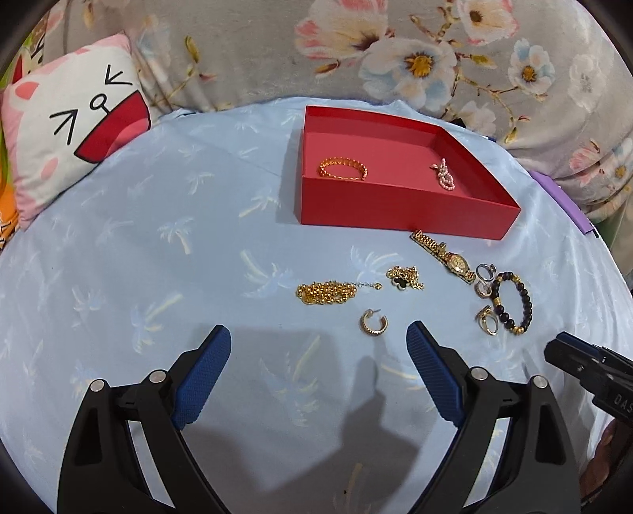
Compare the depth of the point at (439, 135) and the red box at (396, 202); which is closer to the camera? The red box at (396, 202), it seems.
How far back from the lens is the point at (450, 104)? Depth: 17.2 inches.
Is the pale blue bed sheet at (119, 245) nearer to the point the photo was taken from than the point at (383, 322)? no
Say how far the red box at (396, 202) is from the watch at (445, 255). Roughly 2.7 inches in a straight line.
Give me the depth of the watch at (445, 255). Roughly 7.9 inches from the viewpoint.
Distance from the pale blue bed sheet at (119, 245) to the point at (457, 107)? Approximately 27.4 inches.
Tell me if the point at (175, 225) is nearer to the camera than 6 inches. no
